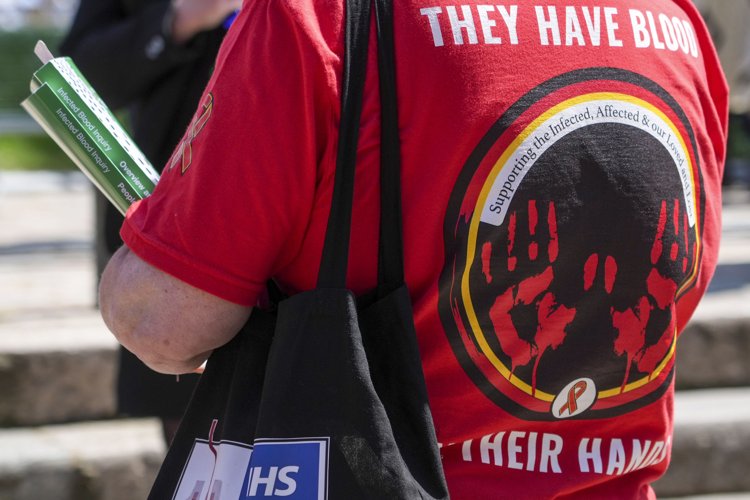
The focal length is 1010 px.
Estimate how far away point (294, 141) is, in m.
0.77
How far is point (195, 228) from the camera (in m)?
0.78
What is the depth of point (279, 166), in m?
0.78
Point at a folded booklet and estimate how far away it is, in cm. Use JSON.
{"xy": [88, 130], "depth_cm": 88.2}
